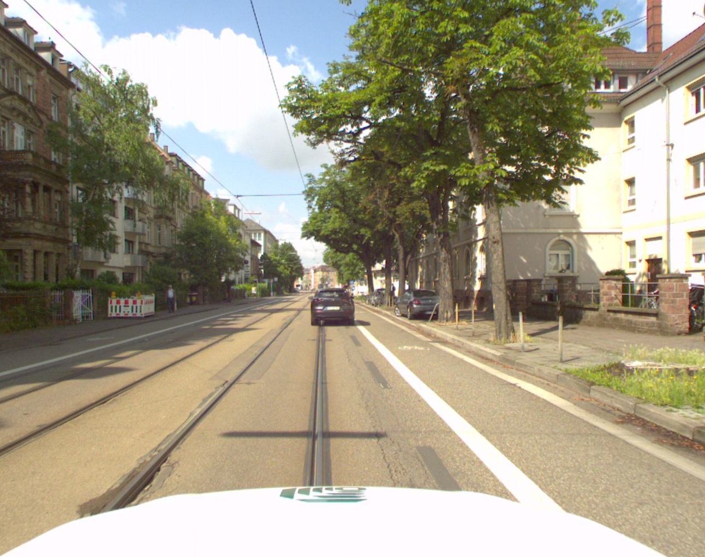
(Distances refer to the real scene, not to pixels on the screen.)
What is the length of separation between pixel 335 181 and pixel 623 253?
17.3 metres

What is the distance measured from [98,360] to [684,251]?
22.6m

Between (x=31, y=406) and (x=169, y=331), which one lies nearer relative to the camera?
(x=31, y=406)

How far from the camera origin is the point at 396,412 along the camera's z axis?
656 centimetres

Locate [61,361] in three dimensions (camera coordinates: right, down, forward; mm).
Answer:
(-6424, 1802, 11163)

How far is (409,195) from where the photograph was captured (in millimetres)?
33134

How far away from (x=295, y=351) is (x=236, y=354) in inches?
56.6

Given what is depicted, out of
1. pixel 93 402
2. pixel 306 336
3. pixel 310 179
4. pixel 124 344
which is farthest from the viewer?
pixel 310 179

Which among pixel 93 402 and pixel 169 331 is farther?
pixel 169 331

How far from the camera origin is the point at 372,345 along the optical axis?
14.3 m

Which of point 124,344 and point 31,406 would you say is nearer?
point 31,406

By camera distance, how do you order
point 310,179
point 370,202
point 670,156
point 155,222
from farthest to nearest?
point 155,222 > point 310,179 > point 370,202 > point 670,156

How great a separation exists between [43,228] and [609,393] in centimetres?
2912

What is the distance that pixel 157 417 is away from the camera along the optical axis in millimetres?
6212

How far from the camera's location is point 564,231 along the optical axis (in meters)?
27.0

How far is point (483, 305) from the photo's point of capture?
2981 centimetres

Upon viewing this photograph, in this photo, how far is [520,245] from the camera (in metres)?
26.9

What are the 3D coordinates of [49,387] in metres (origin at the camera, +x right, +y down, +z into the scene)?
(-4.88, 1.73, 8.12)

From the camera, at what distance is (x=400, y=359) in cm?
1143

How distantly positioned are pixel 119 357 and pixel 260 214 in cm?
3980

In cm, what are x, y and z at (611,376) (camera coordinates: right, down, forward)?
(371, 140, 791)

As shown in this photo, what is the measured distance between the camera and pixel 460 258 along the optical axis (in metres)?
34.7

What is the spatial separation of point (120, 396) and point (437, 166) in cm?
1270
